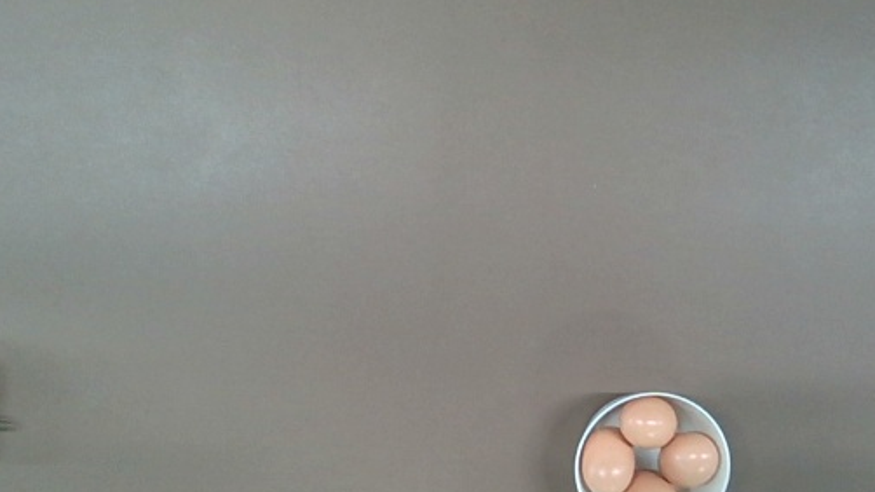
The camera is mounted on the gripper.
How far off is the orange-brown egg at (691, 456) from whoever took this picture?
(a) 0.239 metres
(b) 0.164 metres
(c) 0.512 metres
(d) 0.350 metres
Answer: c
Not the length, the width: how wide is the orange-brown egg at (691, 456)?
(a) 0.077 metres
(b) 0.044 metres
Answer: b
